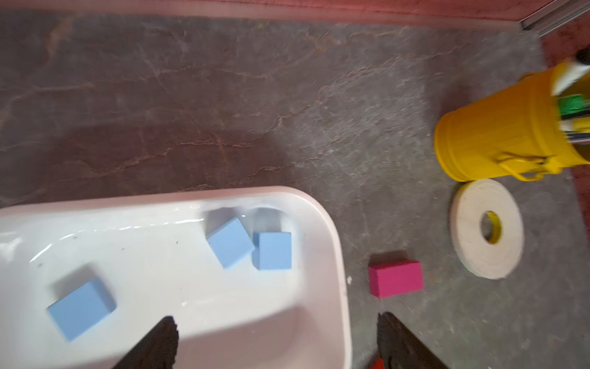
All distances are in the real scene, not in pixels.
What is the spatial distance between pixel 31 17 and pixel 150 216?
18.6 centimetres

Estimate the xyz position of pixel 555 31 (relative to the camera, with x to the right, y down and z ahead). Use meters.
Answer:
(0.454, -0.250, 0.460)

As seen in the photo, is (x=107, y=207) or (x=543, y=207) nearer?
(x=107, y=207)

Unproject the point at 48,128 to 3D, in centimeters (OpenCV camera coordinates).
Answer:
(-20.1, -4.2, 18.1)

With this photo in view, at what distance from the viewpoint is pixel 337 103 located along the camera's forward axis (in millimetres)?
285

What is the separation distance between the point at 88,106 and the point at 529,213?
0.569 meters

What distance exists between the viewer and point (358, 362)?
253mm

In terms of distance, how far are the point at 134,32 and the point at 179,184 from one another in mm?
139

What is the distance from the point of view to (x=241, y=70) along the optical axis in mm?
247

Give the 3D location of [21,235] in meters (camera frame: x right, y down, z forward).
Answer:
(-0.175, 0.031, 0.139)

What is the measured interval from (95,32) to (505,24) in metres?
0.607

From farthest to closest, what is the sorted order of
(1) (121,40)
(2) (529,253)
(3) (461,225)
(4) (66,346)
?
(2) (529,253)
(3) (461,225)
(1) (121,40)
(4) (66,346)

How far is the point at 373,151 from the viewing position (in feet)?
0.967

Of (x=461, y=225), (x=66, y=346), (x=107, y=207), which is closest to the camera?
(x=107, y=207)

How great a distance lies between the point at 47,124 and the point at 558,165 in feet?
1.479

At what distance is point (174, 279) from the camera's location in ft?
0.644

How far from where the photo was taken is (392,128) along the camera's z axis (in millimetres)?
309

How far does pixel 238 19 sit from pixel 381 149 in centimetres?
21.1

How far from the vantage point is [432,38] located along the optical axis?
0.356 m

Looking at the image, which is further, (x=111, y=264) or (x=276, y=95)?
(x=276, y=95)

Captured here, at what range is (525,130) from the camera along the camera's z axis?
0.244 meters

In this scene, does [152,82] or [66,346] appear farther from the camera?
[152,82]

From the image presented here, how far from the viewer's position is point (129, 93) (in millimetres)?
206
